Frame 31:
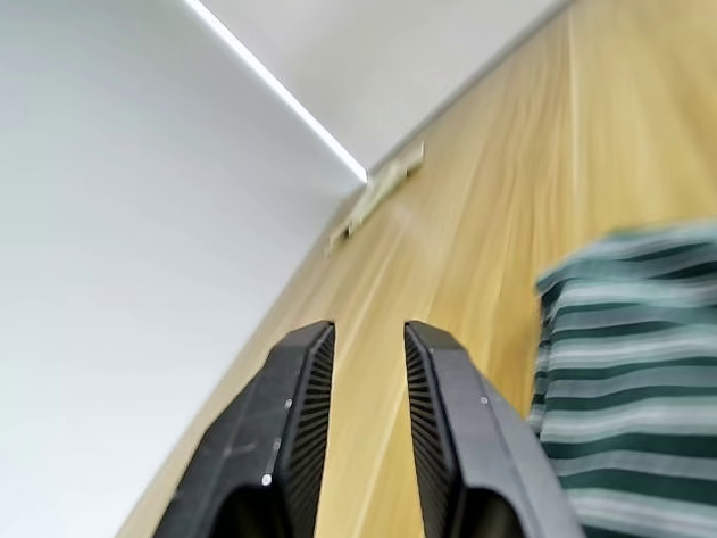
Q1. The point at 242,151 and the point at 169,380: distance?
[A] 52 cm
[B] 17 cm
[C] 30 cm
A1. A

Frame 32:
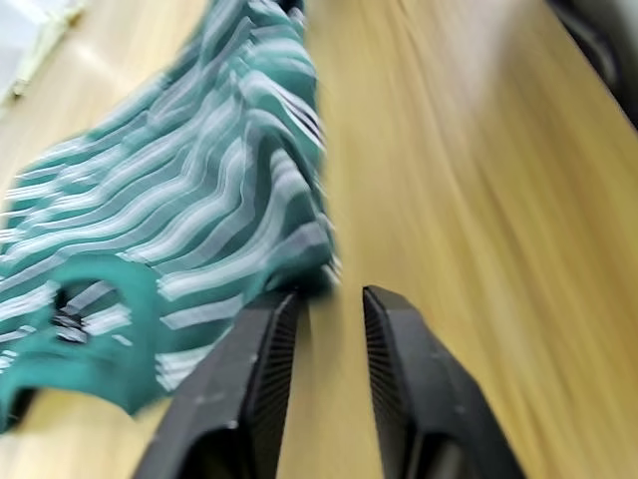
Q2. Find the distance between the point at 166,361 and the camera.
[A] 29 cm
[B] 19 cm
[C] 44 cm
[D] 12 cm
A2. D

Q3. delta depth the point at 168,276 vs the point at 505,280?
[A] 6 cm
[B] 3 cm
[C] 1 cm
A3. B

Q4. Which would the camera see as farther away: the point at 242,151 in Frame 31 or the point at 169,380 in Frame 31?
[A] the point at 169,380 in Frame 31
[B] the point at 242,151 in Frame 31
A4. B

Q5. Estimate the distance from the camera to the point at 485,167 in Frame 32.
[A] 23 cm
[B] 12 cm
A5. B

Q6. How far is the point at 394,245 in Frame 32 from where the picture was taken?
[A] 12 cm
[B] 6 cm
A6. A

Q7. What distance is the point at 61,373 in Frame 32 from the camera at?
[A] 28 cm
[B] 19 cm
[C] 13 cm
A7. C

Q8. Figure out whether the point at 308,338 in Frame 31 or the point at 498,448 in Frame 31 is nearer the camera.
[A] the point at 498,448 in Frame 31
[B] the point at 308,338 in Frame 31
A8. A

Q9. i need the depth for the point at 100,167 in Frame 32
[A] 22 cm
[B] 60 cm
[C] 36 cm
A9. A

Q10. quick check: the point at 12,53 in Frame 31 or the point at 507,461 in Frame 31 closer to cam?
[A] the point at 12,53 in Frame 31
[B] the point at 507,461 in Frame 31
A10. B

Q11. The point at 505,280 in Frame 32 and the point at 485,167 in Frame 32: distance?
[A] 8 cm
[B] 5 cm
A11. B

